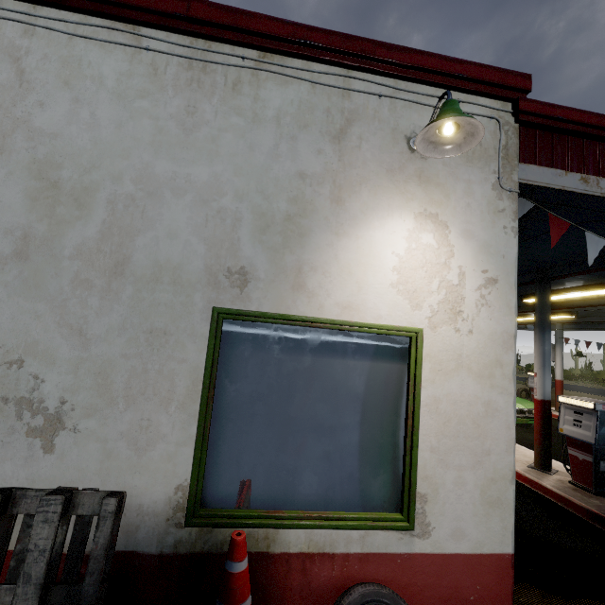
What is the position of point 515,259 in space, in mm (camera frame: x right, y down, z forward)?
(1942, -392, 2756)

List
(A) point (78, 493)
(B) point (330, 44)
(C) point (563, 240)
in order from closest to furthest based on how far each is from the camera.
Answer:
(A) point (78, 493), (B) point (330, 44), (C) point (563, 240)

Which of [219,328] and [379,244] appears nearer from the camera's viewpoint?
[219,328]

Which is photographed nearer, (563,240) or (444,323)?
(444,323)

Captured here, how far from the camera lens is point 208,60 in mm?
2539

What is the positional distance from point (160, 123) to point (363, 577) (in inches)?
153

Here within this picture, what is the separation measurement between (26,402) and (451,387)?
10.6 ft

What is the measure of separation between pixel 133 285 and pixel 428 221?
250cm

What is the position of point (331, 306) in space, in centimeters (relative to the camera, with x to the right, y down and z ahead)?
(24, 3, 248)

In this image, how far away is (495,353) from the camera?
264 cm

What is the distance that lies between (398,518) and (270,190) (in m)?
2.83

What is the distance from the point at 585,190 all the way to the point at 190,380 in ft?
13.2

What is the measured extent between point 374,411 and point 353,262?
4.11 feet

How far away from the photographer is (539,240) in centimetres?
496

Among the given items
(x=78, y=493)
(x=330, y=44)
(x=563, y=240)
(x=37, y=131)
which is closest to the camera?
(x=78, y=493)

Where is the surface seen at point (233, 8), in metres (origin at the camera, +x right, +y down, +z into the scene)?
(-0.58, -2.47, 2.54)

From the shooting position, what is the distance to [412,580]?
7.70 feet

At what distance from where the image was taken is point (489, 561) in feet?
8.01

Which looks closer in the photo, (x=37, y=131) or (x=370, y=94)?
(x=37, y=131)

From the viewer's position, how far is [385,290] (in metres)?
2.56

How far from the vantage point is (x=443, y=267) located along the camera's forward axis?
2654 millimetres

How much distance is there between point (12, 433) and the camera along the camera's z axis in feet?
6.86

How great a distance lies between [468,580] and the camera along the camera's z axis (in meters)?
2.40
